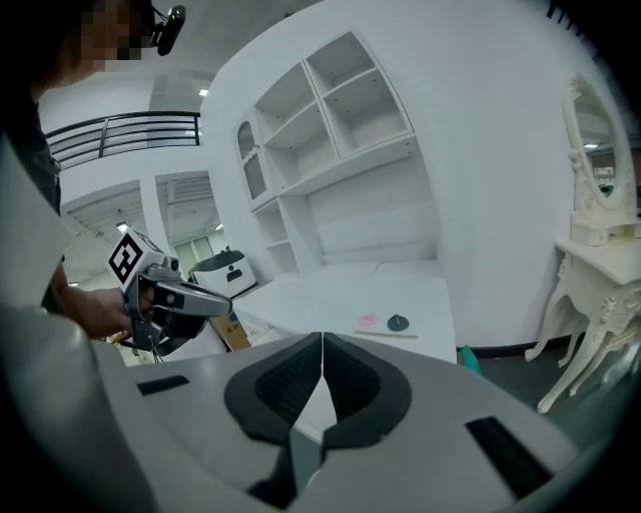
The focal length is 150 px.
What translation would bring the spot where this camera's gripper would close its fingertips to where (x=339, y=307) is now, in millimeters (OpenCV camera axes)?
(69, 122, 411)

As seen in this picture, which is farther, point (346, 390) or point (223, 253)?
point (223, 253)

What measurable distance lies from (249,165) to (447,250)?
1.132 metres

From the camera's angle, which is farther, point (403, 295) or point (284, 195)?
point (284, 195)

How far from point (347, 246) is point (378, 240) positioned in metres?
0.201

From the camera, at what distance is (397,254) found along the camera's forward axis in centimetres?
75.5

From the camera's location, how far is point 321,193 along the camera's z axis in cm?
91.1

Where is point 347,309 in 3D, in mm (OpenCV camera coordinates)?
(86, 174, 491)

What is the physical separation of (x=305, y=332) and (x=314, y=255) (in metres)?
0.607

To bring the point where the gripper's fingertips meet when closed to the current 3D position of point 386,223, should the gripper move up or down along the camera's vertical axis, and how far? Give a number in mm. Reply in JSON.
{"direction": "up", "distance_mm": 232}

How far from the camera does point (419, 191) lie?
0.609m

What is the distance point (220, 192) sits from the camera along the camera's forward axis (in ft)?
5.528

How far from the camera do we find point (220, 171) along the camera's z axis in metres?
1.545

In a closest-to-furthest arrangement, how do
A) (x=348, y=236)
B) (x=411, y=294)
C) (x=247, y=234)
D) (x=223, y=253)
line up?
(x=411, y=294) → (x=348, y=236) → (x=223, y=253) → (x=247, y=234)

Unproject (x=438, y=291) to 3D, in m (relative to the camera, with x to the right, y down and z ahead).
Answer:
(0.382, 0.110, 0.418)

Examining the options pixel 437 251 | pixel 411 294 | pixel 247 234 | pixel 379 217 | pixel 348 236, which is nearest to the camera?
pixel 411 294

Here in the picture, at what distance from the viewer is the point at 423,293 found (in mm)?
440

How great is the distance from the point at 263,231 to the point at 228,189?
1075mm

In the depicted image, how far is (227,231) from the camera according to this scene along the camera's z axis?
1873 mm

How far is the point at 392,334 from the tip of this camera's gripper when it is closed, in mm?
317

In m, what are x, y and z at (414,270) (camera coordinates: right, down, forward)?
(0.412, 0.055, 0.610)

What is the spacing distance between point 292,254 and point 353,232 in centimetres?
49.5

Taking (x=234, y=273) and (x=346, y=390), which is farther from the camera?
(x=234, y=273)

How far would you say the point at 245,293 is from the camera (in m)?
1.392

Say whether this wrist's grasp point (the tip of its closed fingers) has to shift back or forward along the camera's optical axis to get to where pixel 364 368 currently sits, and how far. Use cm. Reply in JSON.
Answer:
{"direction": "back", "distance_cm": 4.7}

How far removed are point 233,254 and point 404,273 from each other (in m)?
1.484

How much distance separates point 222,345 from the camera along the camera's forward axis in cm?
106.3
